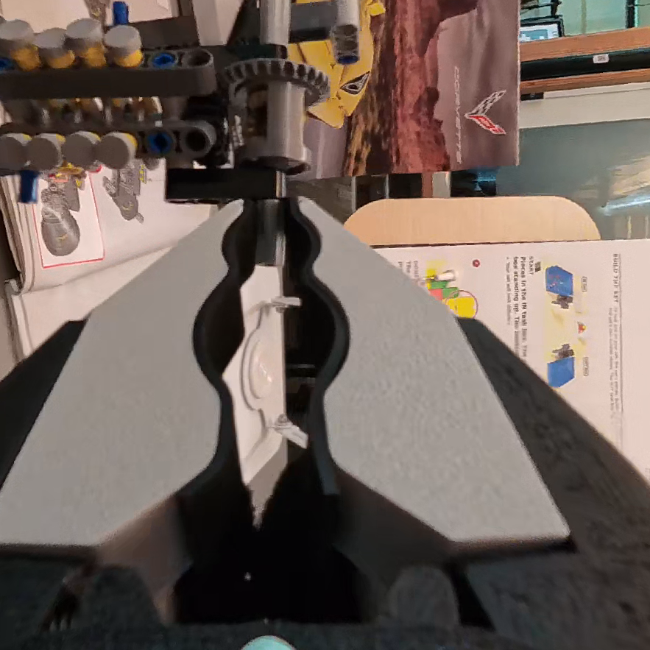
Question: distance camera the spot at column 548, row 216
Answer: 53.1 cm

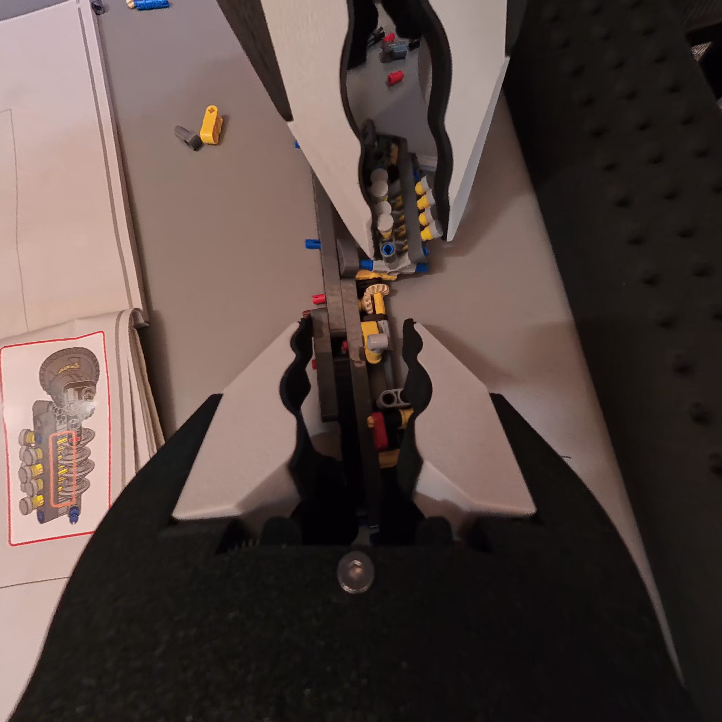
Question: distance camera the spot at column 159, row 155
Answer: 19.8 cm

